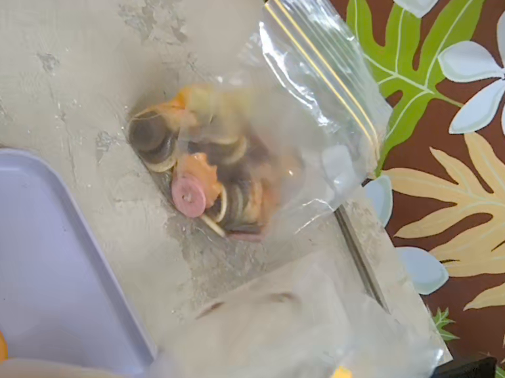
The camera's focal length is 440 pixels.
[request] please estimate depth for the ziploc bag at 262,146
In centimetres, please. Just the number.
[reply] 32.6
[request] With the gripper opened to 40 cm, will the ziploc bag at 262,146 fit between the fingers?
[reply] yep
